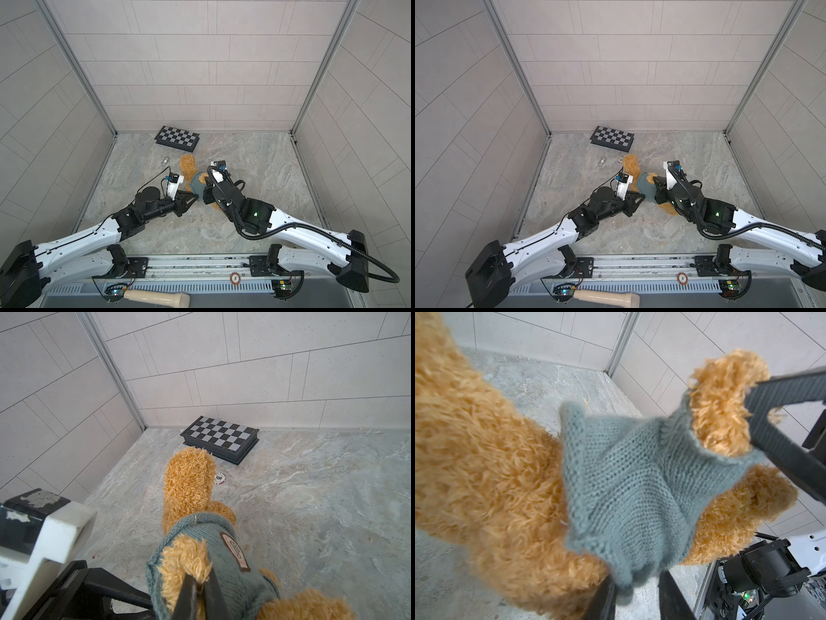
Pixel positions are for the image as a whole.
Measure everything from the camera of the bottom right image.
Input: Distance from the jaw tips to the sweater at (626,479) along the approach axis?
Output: 1.0 cm.
